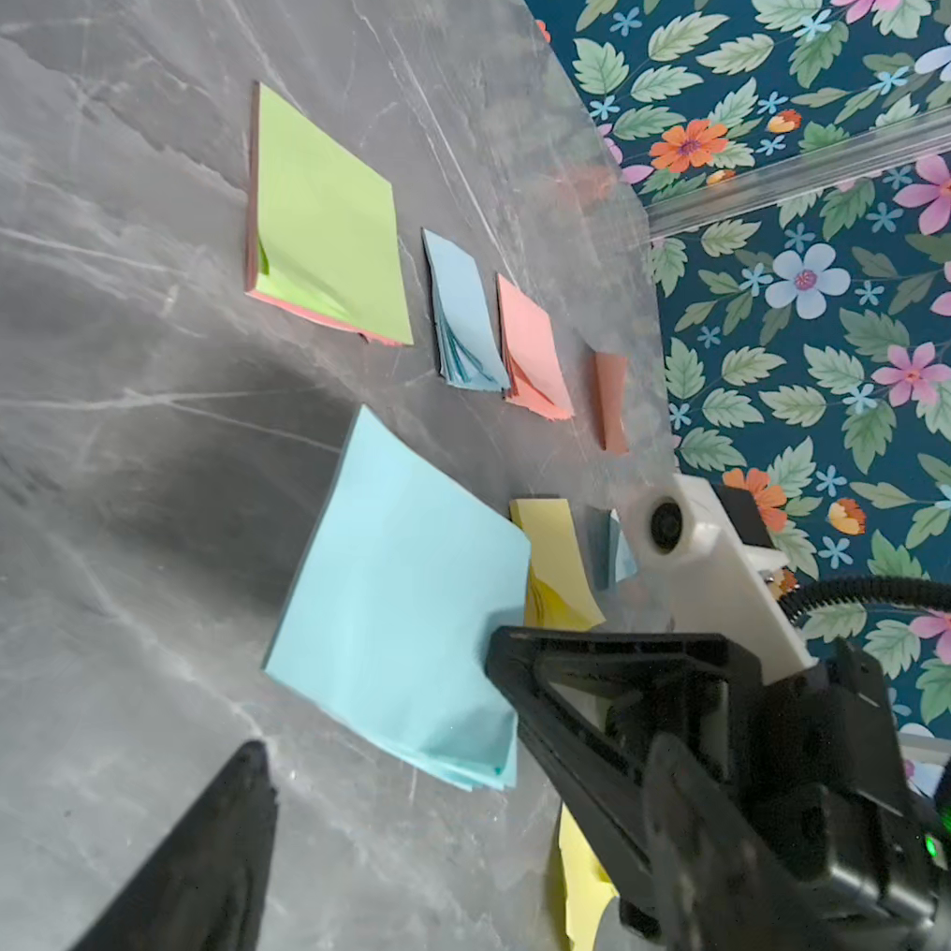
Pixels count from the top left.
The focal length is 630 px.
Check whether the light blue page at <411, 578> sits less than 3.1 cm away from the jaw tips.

no

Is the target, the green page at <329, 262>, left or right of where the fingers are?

left

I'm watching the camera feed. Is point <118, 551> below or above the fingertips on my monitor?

above

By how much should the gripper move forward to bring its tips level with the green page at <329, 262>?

0.172 m

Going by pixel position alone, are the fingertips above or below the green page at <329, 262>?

below

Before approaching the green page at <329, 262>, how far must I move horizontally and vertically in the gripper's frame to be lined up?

left by 0.053 m, then up by 0.029 m

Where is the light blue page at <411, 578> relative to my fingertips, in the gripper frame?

left by 0.016 m, then down by 0.023 m, then forward by 0.067 m

